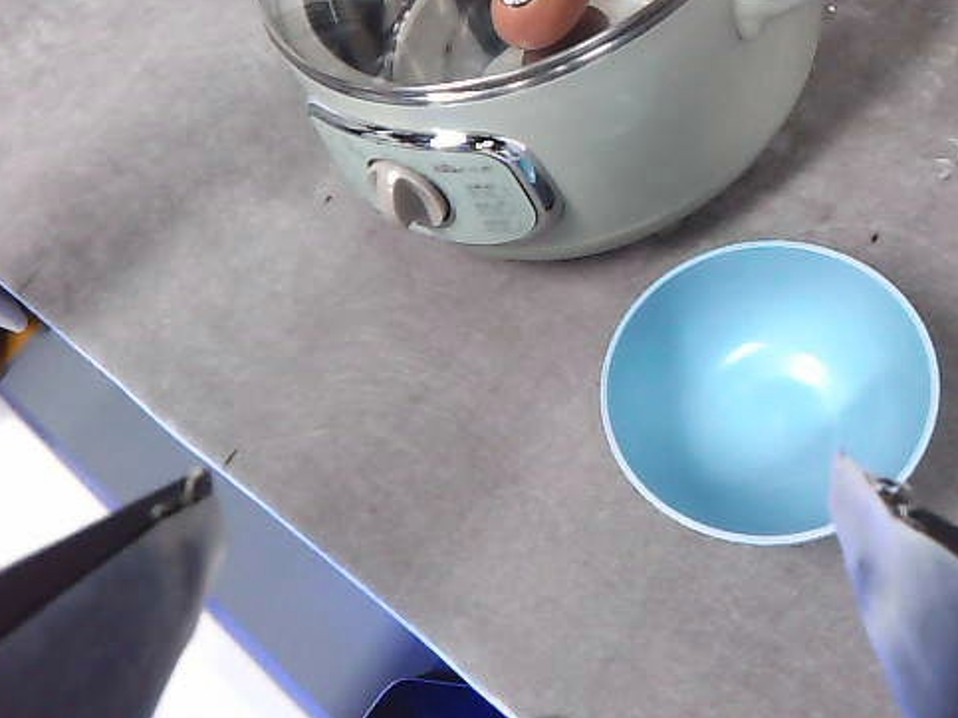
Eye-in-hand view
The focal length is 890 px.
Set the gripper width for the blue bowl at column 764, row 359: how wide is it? I'd say 11.9 centimetres.
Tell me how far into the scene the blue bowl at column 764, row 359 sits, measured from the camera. Roughly 37.7 centimetres.
